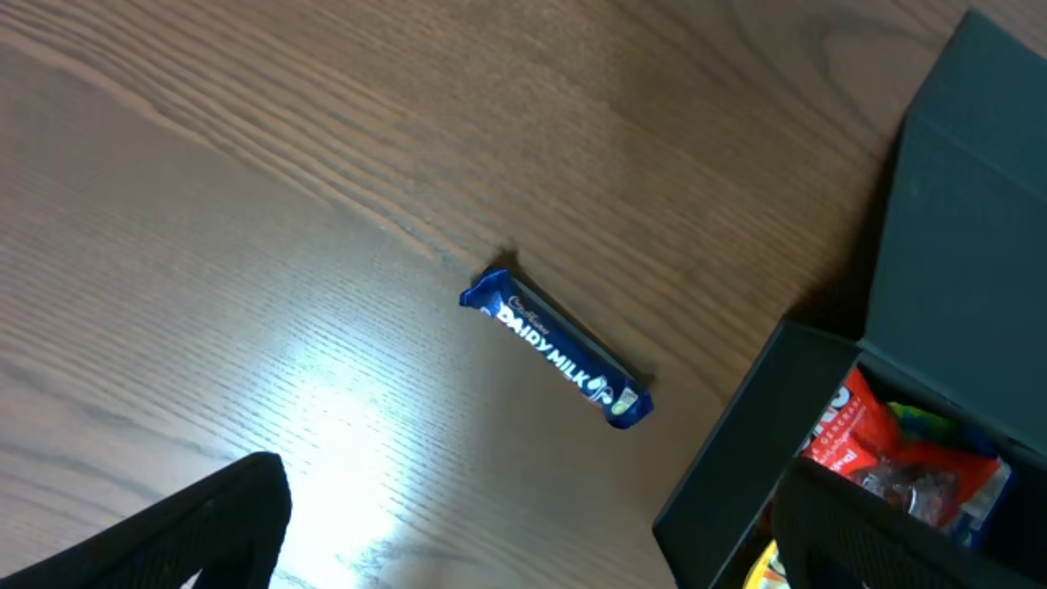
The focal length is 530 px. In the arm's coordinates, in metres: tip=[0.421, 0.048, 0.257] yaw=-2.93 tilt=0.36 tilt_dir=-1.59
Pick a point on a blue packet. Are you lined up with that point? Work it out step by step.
Blue packet: pixel (499, 295)
Going straight down, the gripper lands at: (492, 307)
Offset right in the image ≈ 0.005 m
Offset up in the image ≈ 0.008 m
Image right, in the arm's axes = (cos(yaw), sin(yaw)) = (cos(-2.93), sin(-2.93)) = (-0.978, -0.210)
Image up, in the arm's axes = (-sin(yaw), cos(yaw)) = (0.210, -0.978)
Move = offset right × image right + offset up × image up = 0.005 × (-0.978, -0.210) + 0.008 × (0.210, -0.978) = (-0.003, -0.009) m
Target = tip + move = (0.421, 0.048) + (-0.003, -0.009) = (0.418, 0.039) m
Distance to move = √((-0.003)² + (-0.009)²) = 0.009 m
Lined up (within 0.02 m)? 0.009 < 0.02, so yes
